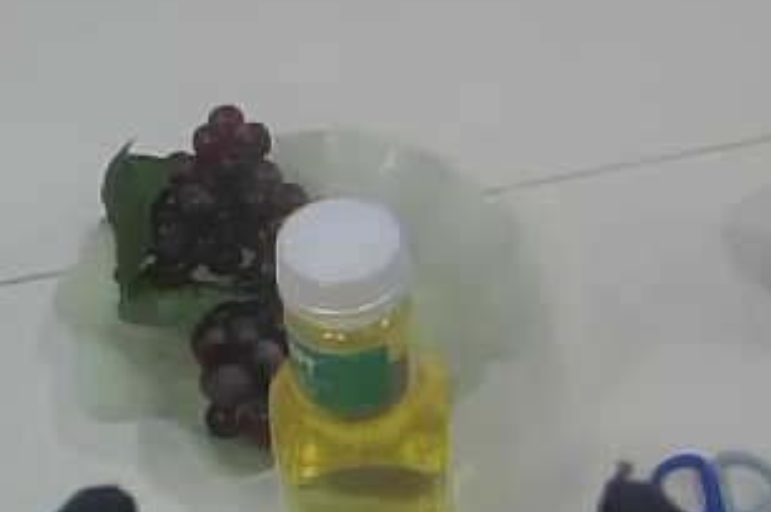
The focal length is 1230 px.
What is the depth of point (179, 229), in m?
0.56
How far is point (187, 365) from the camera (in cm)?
56.7
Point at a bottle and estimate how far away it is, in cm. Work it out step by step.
Location: (357, 397)
Edges: (272, 434), (447, 427)
Size in the image = √((447 − 272)² + (434 − 427)²) = 175 px
True size ≈ 5.8 cm
Depth = focal length × true size ÷ size in the image = 1230 × 5.8 ÷ 175 = 40.8 cm
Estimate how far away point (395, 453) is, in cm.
39.8
